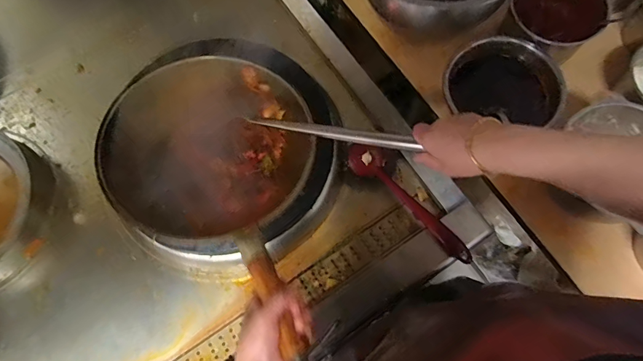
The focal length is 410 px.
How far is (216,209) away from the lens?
25.23 inches

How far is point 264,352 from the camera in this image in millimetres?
438

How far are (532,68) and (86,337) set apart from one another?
0.86 metres

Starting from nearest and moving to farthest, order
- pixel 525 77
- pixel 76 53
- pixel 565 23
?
pixel 525 77, pixel 565 23, pixel 76 53

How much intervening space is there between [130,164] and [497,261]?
1.04 m

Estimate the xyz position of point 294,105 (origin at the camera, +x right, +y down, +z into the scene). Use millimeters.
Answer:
(-44, -121, 658)

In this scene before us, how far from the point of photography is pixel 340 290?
27.78 inches

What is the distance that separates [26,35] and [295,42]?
54.3cm

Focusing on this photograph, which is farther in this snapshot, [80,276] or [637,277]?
[80,276]

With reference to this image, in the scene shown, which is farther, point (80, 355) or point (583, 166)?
point (80, 355)

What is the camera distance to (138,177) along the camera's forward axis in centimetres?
60.4

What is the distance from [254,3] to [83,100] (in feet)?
1.31

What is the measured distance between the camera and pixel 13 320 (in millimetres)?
701

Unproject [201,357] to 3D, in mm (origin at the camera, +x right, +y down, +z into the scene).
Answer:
(-199, 293, 677)

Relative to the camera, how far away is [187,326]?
0.69 meters

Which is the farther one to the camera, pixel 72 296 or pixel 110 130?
pixel 72 296

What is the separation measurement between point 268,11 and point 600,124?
2.125 feet

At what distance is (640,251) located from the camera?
60.6cm

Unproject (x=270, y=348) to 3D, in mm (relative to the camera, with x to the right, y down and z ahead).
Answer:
(-56, 182, 443)

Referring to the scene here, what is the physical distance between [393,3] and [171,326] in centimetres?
64.4

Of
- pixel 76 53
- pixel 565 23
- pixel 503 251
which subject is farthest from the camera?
pixel 503 251

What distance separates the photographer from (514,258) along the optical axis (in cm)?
118.7

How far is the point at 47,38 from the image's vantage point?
2.729 ft
